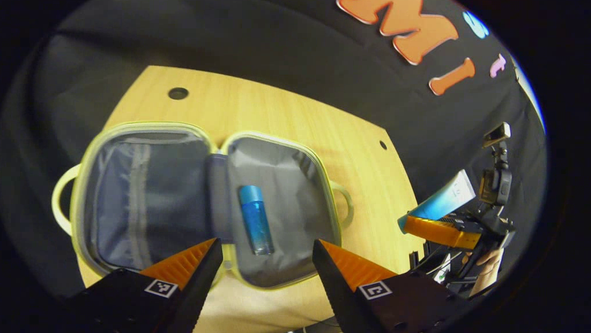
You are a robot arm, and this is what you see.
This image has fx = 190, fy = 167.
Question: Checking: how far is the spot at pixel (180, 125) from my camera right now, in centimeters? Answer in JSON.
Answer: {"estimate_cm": 27.9}

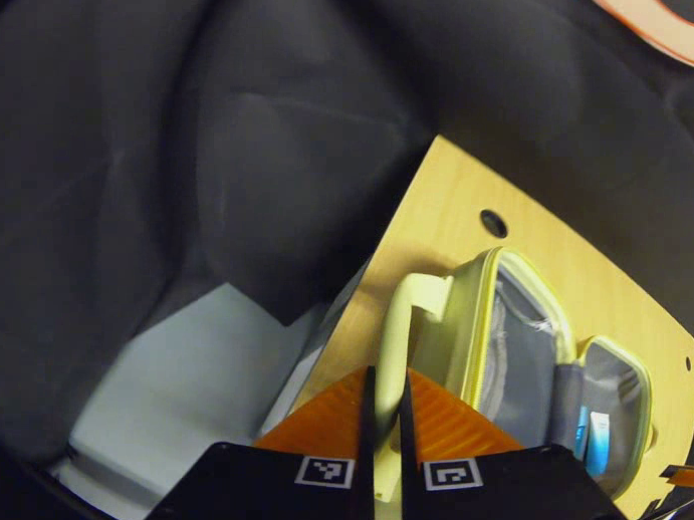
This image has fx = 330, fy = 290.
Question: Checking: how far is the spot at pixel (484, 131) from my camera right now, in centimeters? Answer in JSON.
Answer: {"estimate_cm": 43.7}

